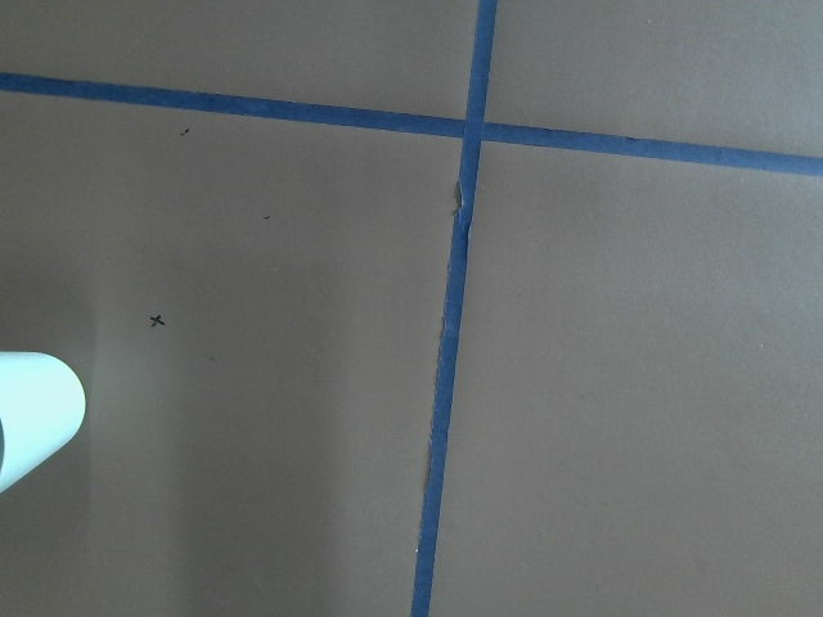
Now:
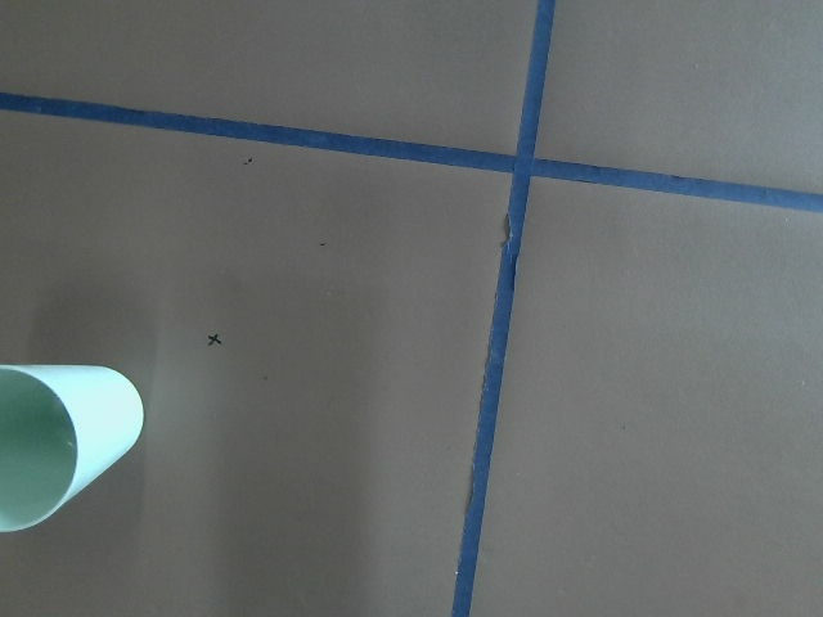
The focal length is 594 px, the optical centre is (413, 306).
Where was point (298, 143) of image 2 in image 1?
[237, 111]
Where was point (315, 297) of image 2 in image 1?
[261, 273]
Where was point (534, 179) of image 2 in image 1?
[484, 144]
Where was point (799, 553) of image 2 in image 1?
[760, 516]
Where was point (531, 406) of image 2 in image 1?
[488, 379]
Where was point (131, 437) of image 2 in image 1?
[72, 426]
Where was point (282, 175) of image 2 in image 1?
[221, 146]
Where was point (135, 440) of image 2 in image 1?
[77, 429]
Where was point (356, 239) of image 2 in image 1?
[302, 212]
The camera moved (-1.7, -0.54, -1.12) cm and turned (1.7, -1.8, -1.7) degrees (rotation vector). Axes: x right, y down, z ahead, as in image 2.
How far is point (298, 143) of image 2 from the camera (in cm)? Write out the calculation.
In image 1: (237, 111)
Lens distortion: small
With the camera's turn undone = (237, 111) rotated by (-1.7, 1.8, 1.7) degrees = (264, 127)
Shift in x = 264 - 298 = -34 px
Pixels from centre = 264 - 413 = -149 px
Depth = (focal length · move right - pixels from centre · move ahead) / shift = (594 · (-1.7) - (-149) · (-1.12)) / (-34) = (-1009.8 - 166.88) / (-34) = -1176.68 / (-34) = 34.6 cm
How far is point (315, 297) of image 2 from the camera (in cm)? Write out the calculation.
In image 1: (261, 273)
Lens distortion: small
With the camera's turn undone = (261, 273) rotated by (-1.7, 1.8, 1.7) degrees = (282, 287)
Shift in x = 282 - 315 = -33 px
Pixels from centre = 282 - 413 = -131 px
Depth = (focal length · move right - pixels from centre · move ahead) / shift = (594 · (-1.7) - (-131) · (-1.12)) / (-33) = (-1009.8 - 146.72) / (-33) = -1156.52 / (-33) = 35.0 cm
